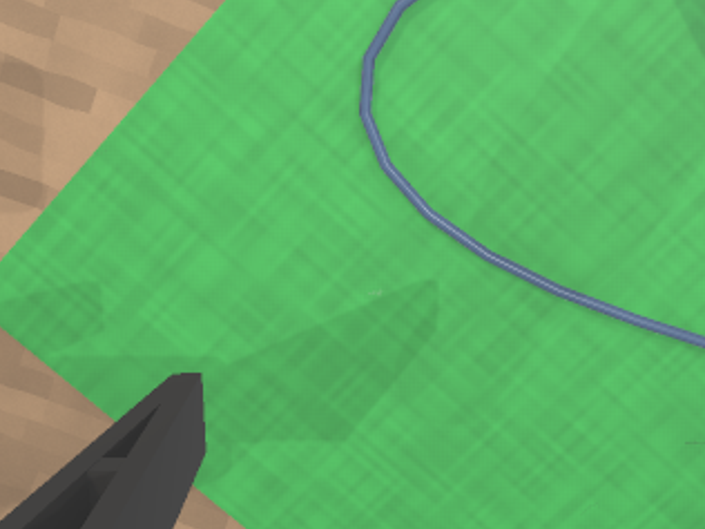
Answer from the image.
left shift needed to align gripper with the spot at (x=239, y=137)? Yes.
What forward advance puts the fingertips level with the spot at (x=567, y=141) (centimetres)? 11.9 cm.
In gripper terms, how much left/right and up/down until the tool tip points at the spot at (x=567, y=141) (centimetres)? Right by 3.9 cm, up by 2.7 cm.
